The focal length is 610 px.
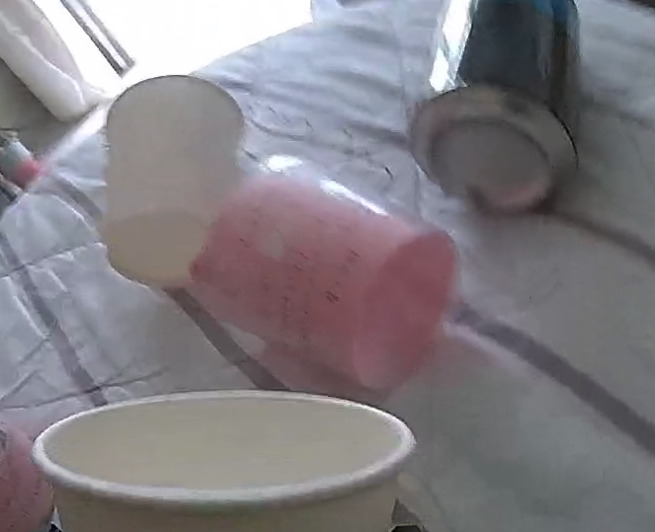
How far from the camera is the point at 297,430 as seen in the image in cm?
11.6

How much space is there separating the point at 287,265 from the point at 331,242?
0.048 ft

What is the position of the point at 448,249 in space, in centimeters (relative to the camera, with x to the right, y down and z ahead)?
(3.9, -0.6, 19.6)

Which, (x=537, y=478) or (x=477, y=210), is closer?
(x=537, y=478)

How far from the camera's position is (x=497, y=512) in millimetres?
158

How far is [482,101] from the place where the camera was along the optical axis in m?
0.20

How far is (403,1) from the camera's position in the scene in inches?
15.42

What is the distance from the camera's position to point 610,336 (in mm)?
182

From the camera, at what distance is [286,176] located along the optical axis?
208 millimetres

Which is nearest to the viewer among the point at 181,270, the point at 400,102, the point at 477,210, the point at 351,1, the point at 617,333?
the point at 617,333

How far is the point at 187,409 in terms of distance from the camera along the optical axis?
0.401 feet

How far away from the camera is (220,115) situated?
0.29 metres

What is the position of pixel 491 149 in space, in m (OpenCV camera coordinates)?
(0.059, -0.043, 0.211)

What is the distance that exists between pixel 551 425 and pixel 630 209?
0.311ft

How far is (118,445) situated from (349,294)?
80mm

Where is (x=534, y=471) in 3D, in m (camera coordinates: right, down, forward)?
(0.062, 0.056, 0.163)

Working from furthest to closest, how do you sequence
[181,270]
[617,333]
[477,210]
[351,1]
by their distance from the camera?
[351,1], [181,270], [477,210], [617,333]

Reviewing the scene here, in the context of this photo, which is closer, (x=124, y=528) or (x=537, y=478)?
(x=124, y=528)

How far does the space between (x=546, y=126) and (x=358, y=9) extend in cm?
25.5

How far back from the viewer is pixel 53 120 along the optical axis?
2.59 metres

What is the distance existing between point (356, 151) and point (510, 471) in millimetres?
177

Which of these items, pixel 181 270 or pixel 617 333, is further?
pixel 181 270

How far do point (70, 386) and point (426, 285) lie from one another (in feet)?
0.57
